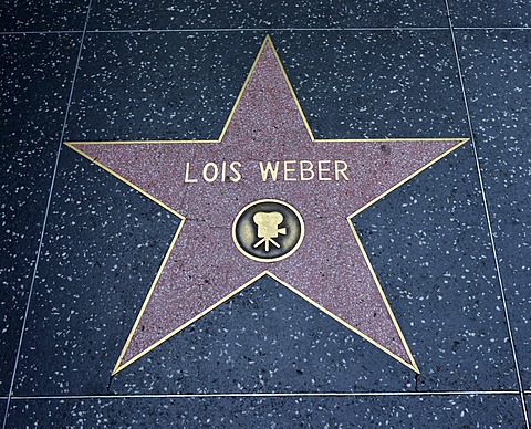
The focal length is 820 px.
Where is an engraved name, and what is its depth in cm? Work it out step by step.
Location: (270, 170)
Edge pixels: (186, 173), (347, 168)
Apparent span = sqrt((347 - 186)^2 + (173 - 168)^2) = 161 px
True span: about 35.6 cm
Distance from the camera = focal length * true span / apparent span = 820 * 35.6 / 161 = 181.3 cm
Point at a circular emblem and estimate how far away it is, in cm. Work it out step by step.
Location: (268, 230)
Edge pixels: (232, 233), (303, 227)
Apparent span = sqrt((303 - 232)^2 + (233 - 227)^2) = 71 px
True span: about 15.1 cm
Distance from the camera = focal length * true span / apparent span = 820 * 15.1 / 71 = 174.4 cm
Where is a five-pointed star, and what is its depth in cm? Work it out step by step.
Location: (227, 192)
Edge pixels: (74, 149), (462, 139)
Apparent span = sqrt((462 - 74)^2 + (149 - 139)^2) = 388 px
True span: about 84.3 cm
Distance from the camera = focal length * true span / apparent span = 820 * 84.3 / 388 = 178.2 cm
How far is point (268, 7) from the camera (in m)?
2.02
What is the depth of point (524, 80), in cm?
192.5
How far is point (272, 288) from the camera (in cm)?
169.0
